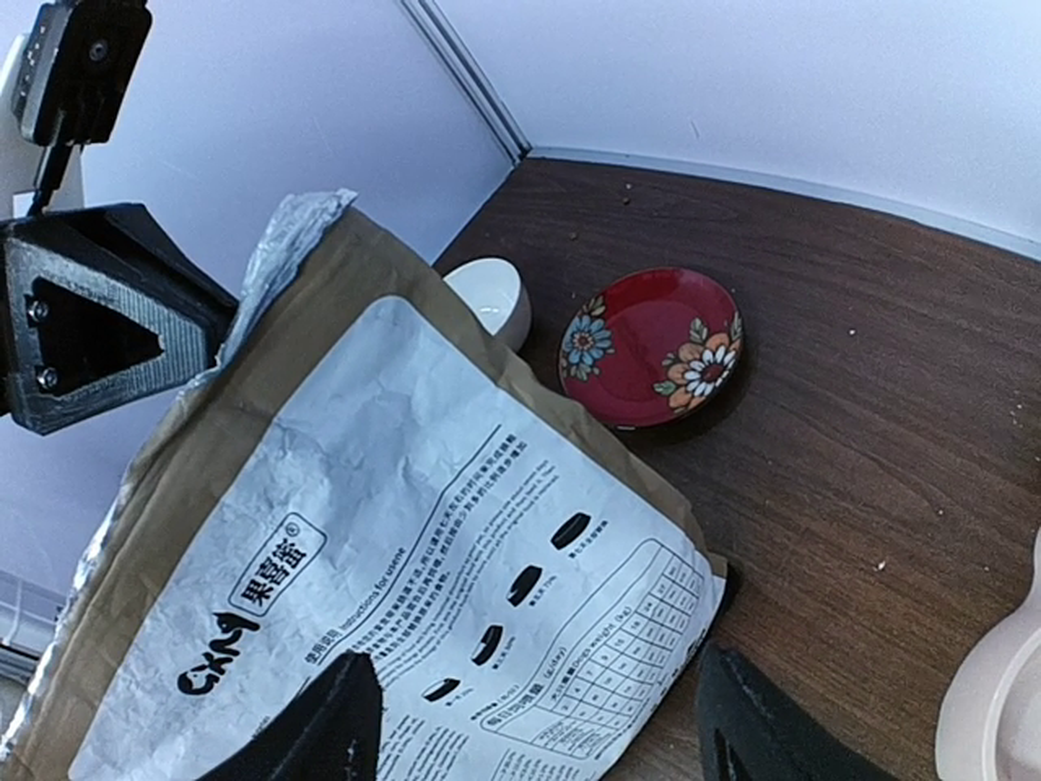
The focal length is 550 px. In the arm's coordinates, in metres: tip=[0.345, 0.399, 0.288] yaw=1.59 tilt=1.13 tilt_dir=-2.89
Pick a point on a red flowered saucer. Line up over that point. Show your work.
Red flowered saucer: at (653, 349)
Spot straight below the gripper: (737, 713)
Error right in the picture ≈ -0.016 m
Error up in the picture ≈ 0.286 m
Picture right, in the arm's axes = (cos(yaw), sin(yaw)) = (cos(1.59), sin(1.59)) = (-0.019, 1.000)
Picture up, in the arm's axes = (-sin(yaw), cos(yaw)) = (-1.000, -0.019)
Move = error right × picture right + error up × picture up = -0.016 × (-0.019, 1.000) + 0.286 × (-1.000, -0.019) = (-0.286, -0.021) m
Target = tip + move = (0.345, 0.399) + (-0.286, -0.021) = (0.059, 0.378) m
Length of the move = √((-0.286)² + (-0.021)²) = 0.287 m
Lined up to begin with (within 0.02 m)? 0.287 ≥ 0.02, so no
